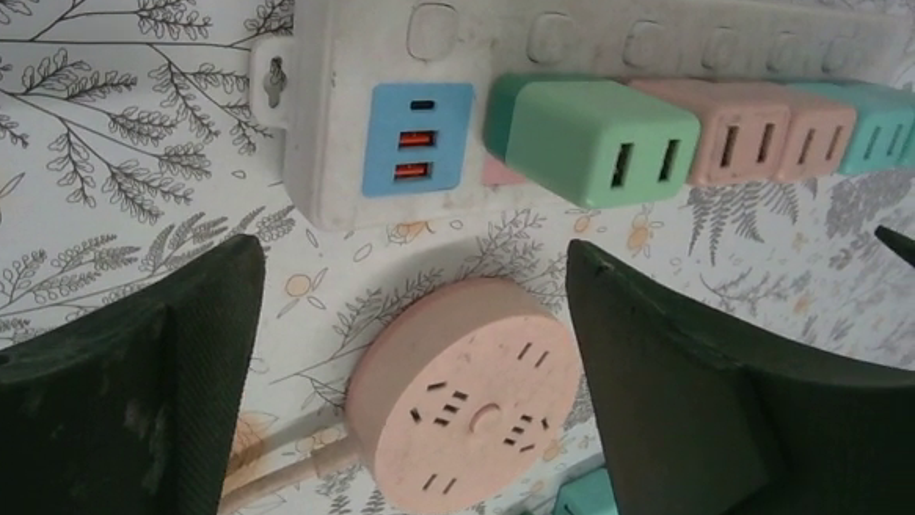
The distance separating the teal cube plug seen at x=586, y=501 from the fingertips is 28 centimeters.
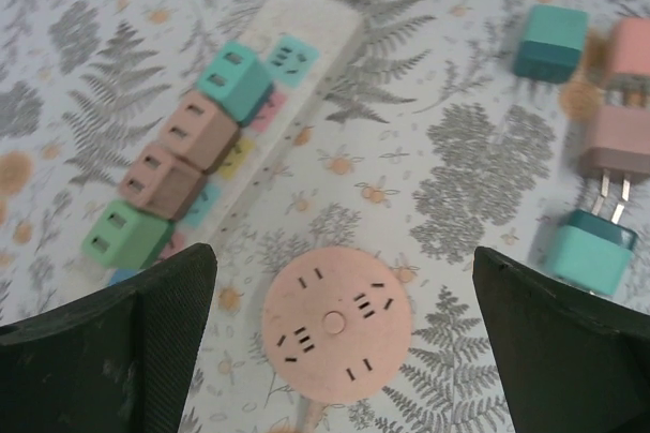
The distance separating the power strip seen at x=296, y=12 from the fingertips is 24 centimeters.
